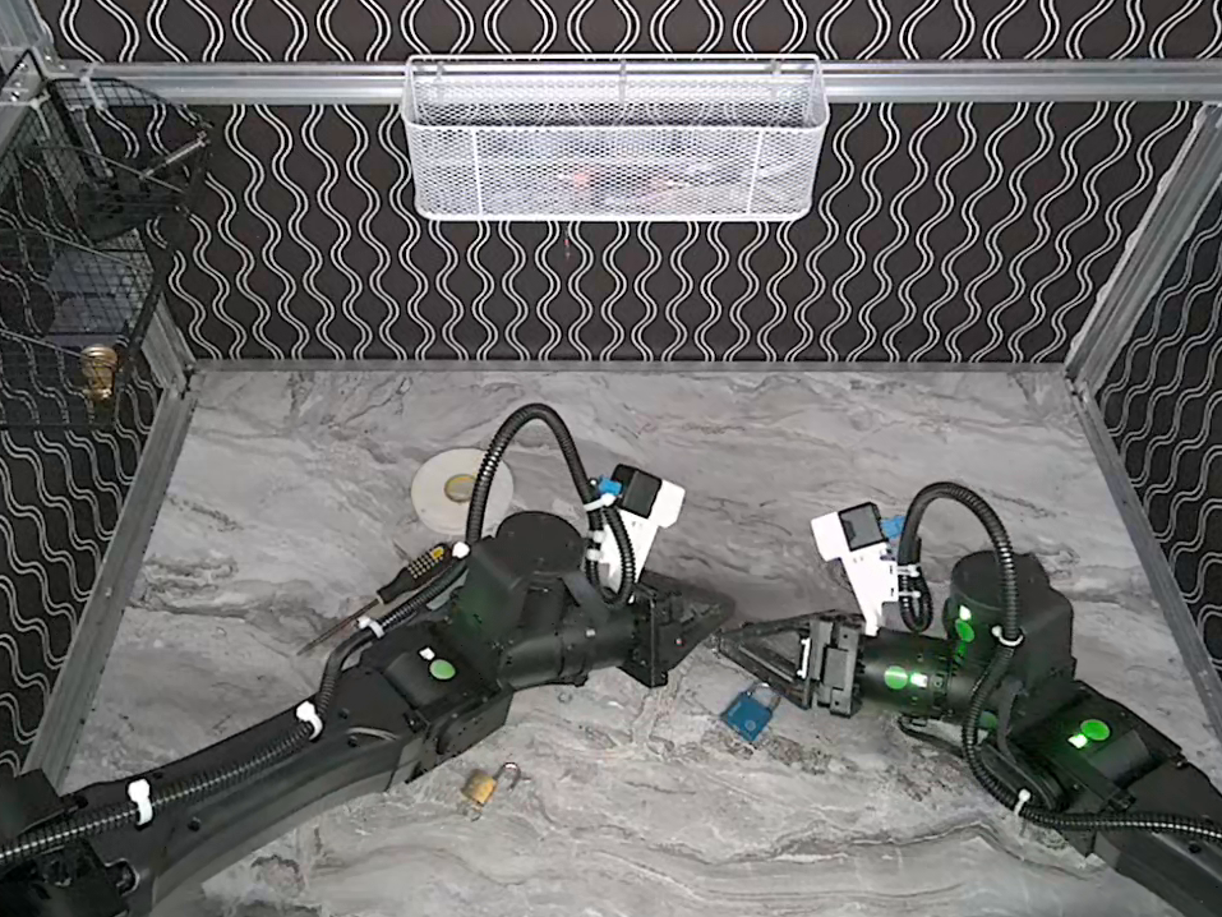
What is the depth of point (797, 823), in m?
0.867
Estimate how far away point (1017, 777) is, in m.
0.570
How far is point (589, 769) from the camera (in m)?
0.899
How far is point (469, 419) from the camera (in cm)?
116.8
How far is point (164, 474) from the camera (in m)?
1.136
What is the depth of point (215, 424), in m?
1.172
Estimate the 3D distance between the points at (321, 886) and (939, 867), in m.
0.545
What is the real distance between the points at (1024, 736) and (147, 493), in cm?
97.6
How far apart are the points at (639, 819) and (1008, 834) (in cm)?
33.3
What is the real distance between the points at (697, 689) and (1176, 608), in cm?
56.4
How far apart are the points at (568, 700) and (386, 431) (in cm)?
41.7
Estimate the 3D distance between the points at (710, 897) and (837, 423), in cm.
58.1
